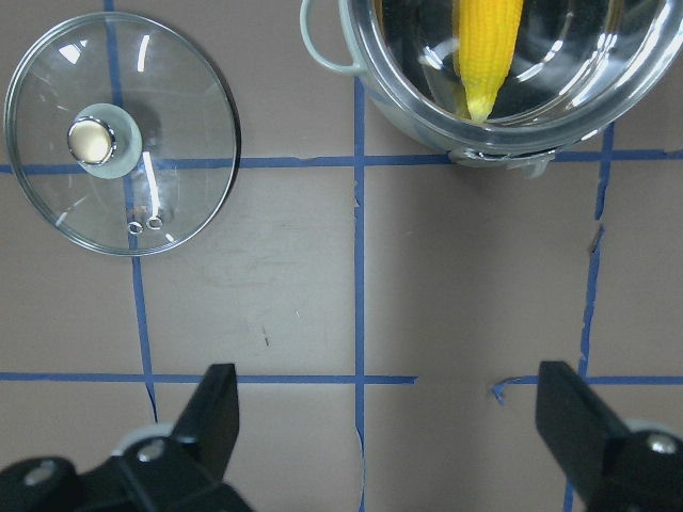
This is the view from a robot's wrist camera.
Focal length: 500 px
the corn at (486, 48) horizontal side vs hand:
Right
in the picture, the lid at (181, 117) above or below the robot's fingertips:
Above
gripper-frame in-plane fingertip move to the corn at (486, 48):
Right by 3 inches, up by 6 inches
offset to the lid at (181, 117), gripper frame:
Left by 7 inches, up by 4 inches, forward by 14 inches
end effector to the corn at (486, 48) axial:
10 inches
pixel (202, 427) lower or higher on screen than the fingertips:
Lower
